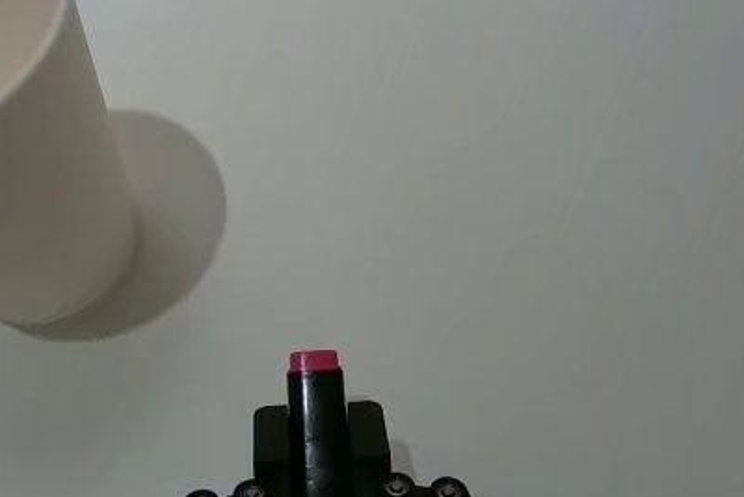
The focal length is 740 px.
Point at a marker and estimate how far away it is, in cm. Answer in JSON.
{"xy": [318, 436], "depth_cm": 15.5}
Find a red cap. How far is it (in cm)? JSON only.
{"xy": [302, 362], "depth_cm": 16.4}
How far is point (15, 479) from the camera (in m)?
0.22
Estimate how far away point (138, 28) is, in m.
0.32
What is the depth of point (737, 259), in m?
0.25
